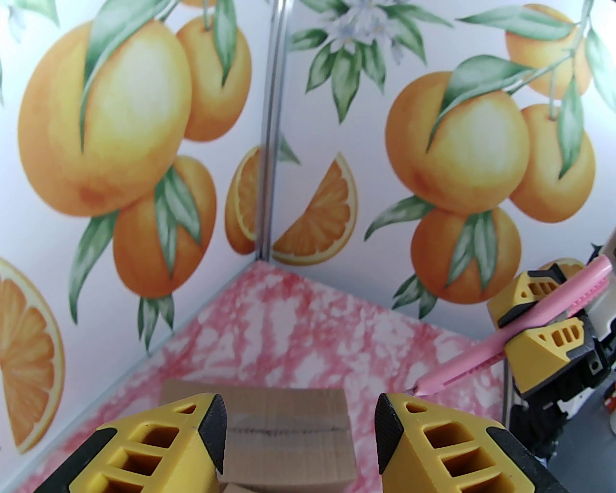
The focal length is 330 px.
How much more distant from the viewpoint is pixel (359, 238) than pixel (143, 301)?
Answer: 23.1 cm
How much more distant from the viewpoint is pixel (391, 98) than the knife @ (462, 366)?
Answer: 44.7 cm
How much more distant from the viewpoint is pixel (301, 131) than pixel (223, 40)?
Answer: 22.7 cm
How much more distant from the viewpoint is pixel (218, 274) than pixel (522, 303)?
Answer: 63.2 cm
